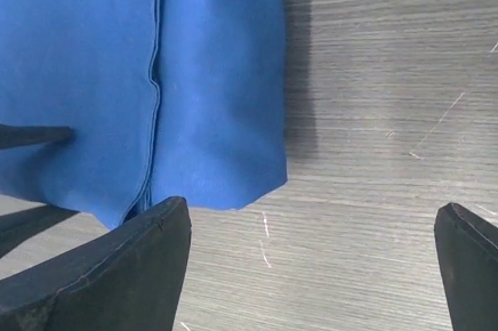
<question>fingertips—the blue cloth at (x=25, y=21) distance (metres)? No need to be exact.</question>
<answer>0.24 m</answer>
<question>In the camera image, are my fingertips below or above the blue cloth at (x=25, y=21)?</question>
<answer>below</answer>
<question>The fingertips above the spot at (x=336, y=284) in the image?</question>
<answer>yes</answer>
